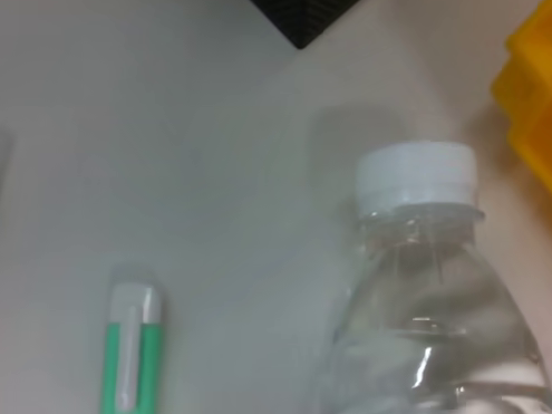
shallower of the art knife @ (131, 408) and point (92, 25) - the art knife @ (131, 408)
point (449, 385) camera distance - 16 cm
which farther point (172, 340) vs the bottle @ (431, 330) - point (172, 340)
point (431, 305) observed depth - 18 cm
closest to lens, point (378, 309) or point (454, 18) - point (378, 309)
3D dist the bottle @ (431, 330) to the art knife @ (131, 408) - 9 cm
